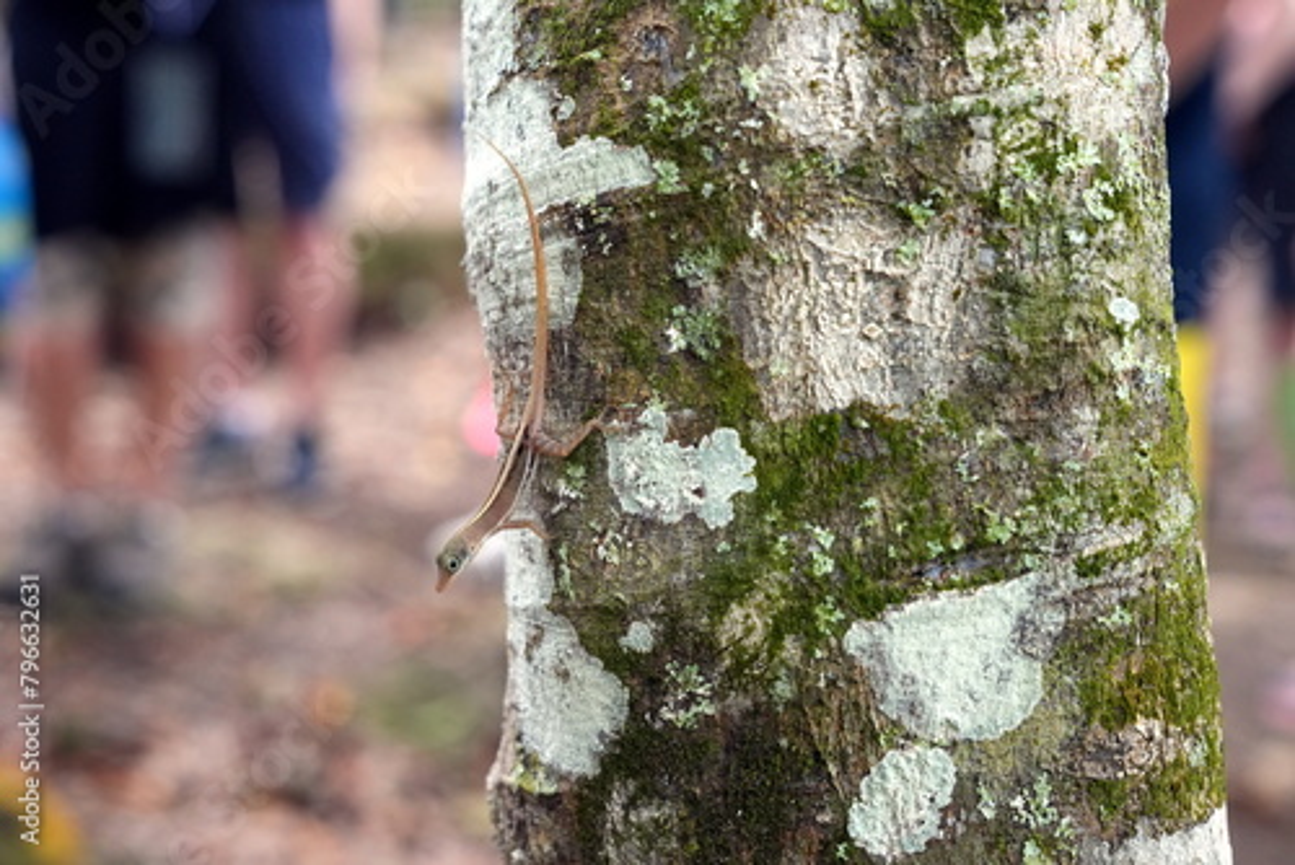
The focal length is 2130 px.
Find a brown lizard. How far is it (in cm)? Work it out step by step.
Location: (524, 431)
Edges: (441, 586), (519, 172)
Size in pixels = √((519 − 441)² + (586 − 172)²) = 421 px
Actual size ≈ 14.5 cm
Distance = focal length × actual size ÷ size in pixels = 2130 × 14.5 ÷ 421 = 73.4 cm
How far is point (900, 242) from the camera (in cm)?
68.7
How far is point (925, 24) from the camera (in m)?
0.683
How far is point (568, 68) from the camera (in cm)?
70.3
